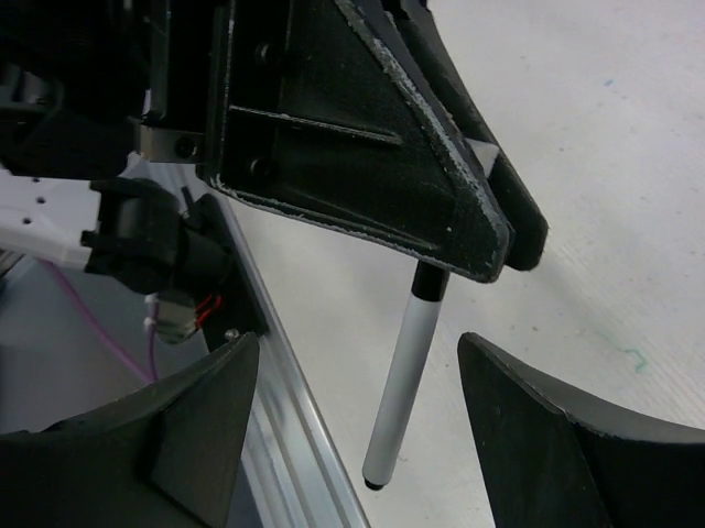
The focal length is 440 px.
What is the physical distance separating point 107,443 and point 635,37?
0.43m

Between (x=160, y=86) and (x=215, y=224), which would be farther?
(x=215, y=224)

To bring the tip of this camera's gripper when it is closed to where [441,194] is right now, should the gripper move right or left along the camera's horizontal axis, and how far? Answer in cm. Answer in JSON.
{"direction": "right", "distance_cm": 1.9}

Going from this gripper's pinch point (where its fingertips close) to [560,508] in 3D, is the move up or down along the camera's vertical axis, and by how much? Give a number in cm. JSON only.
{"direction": "down", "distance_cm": 2.3}

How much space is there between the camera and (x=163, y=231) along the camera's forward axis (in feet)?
1.21

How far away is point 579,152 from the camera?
1.098 ft

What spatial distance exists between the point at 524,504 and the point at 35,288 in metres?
0.79

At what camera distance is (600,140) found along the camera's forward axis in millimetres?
330

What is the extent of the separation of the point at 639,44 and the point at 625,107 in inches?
2.18

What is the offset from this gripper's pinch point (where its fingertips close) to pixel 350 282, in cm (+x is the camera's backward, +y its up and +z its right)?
(-25.1, 0.8, -0.8)

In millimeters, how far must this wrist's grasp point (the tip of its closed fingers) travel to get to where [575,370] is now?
214

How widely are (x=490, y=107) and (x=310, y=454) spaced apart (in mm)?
340

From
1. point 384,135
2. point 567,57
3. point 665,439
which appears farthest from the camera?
point 567,57

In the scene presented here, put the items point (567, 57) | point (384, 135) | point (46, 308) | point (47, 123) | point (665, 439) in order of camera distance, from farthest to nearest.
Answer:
point (46, 308) → point (567, 57) → point (47, 123) → point (384, 135) → point (665, 439)

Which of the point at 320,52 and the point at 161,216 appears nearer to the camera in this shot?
the point at 320,52

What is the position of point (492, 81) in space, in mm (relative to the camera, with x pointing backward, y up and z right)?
(-389, 171, 119)

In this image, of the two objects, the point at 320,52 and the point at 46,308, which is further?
the point at 46,308

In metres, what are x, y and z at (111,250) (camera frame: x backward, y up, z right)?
(-0.336, 0.016, -0.195)

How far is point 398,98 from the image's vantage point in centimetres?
9.6

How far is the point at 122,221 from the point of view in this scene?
34.9 centimetres

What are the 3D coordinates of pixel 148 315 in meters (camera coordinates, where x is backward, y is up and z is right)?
(-0.517, -0.053, -0.256)

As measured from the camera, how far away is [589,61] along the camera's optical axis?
0.35 meters

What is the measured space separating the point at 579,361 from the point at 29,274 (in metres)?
0.79

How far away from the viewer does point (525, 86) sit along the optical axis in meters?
0.37

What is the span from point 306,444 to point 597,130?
348 mm

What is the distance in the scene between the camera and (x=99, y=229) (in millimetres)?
337

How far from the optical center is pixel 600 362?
0.29 m
